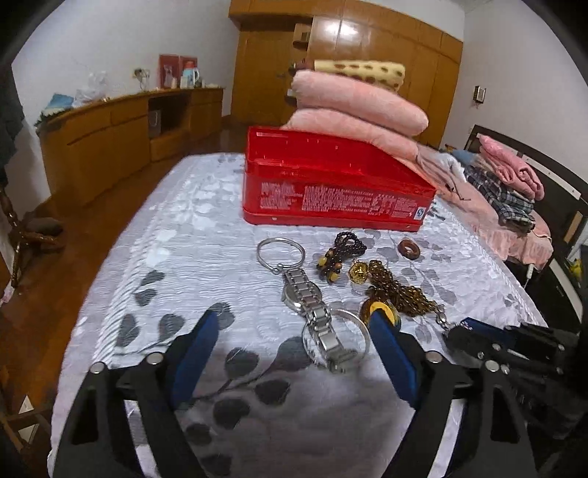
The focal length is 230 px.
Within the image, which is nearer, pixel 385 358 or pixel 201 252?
pixel 385 358

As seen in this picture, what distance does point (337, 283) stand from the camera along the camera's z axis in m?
0.193

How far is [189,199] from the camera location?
26.2 cm

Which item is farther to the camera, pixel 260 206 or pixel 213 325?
pixel 260 206

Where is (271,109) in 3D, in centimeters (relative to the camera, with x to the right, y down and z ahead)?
(-39.0, -238.2, 327.2)

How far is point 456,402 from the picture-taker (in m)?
0.107

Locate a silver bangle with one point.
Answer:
(336, 338)

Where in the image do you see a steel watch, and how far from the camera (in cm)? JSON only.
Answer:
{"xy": [312, 312], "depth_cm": 15.2}

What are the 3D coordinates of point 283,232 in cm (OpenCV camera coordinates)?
(-1.2, -1.8, 23.9)

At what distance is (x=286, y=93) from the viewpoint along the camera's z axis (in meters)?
3.046

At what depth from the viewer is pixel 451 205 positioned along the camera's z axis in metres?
0.793

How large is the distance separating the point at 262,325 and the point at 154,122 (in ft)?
6.508

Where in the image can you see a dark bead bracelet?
(340, 252)

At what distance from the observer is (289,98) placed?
305.1 cm

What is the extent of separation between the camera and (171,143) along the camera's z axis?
1597 millimetres

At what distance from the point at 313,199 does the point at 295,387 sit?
17.9 cm

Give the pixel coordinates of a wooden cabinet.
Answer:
(110,147)

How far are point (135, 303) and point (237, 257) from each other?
9.8cm

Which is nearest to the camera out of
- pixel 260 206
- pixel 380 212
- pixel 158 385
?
pixel 158 385

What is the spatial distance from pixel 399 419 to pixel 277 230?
0.677 feet

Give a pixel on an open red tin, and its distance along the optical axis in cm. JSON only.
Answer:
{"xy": [331, 183], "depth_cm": 22.3}

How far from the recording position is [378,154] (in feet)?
1.281
